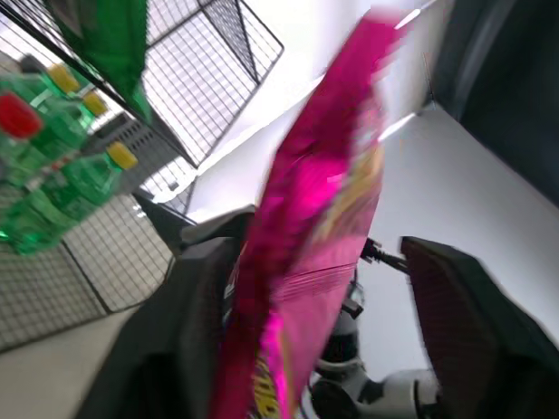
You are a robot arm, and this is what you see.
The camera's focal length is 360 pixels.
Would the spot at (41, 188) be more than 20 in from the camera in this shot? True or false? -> false
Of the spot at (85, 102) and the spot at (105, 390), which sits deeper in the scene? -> the spot at (85, 102)
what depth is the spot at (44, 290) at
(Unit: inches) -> 14.9 in
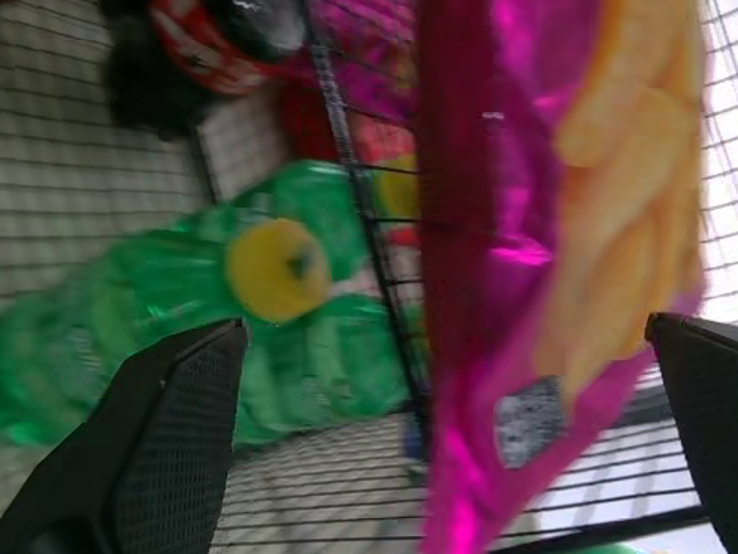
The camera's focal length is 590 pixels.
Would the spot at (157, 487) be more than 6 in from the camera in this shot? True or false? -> false
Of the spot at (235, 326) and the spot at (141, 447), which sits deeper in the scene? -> the spot at (235, 326)
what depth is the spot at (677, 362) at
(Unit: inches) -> 3.7 in
